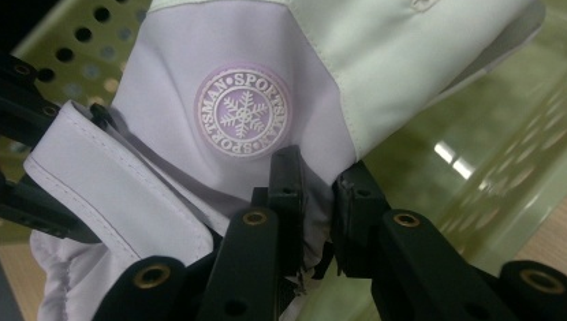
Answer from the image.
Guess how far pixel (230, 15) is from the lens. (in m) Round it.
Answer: It's about 0.09 m away.
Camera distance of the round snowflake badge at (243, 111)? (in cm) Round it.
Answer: It's about 9 cm away.
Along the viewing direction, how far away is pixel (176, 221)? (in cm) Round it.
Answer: I'd say 9 cm.
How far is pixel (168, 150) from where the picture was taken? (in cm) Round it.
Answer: 10 cm from the camera.
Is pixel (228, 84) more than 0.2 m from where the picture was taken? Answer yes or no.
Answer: no
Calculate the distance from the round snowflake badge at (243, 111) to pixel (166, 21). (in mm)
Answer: Approximately 39 mm.
